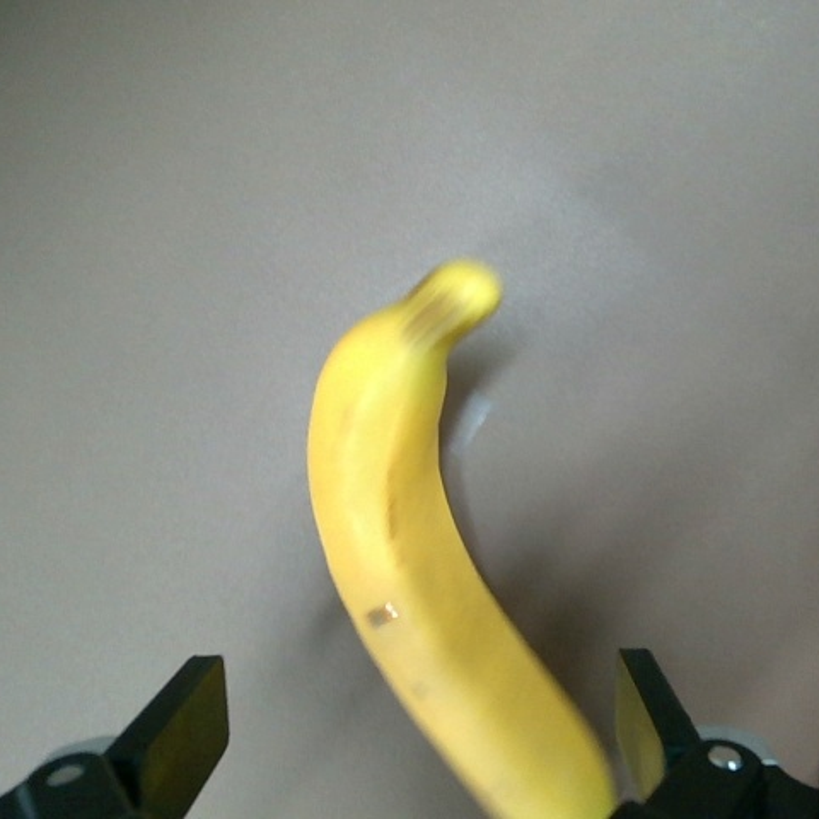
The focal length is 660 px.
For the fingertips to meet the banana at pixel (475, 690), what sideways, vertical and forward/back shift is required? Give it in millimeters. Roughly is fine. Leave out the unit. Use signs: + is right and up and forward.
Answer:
12, -18, 23
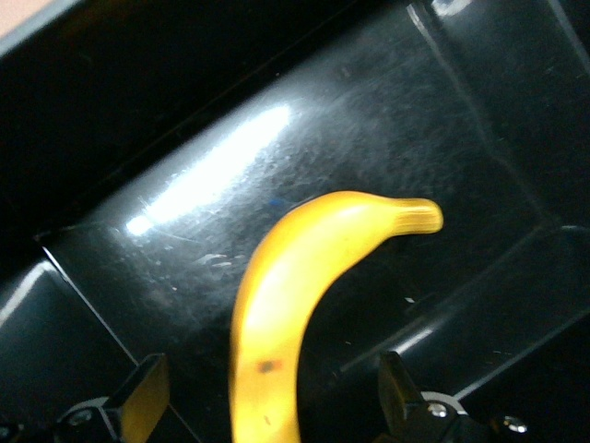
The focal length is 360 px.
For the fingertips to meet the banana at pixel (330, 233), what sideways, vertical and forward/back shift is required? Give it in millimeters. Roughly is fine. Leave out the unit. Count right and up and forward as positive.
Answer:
25, 59, 3
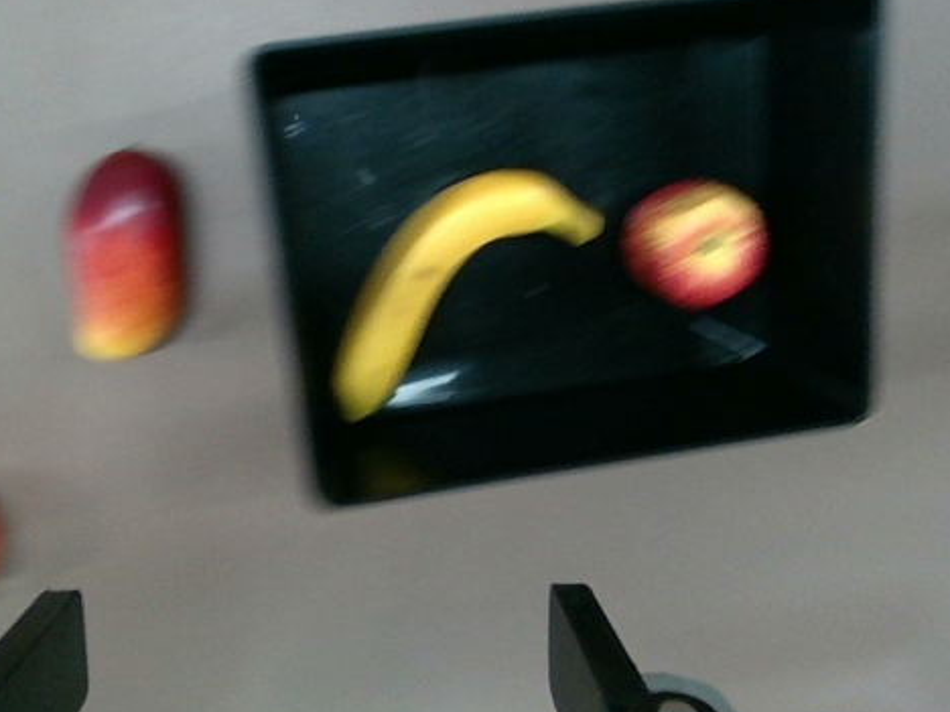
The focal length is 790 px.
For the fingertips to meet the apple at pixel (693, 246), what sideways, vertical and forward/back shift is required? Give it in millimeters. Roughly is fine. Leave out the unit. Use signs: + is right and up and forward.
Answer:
190, 72, 284
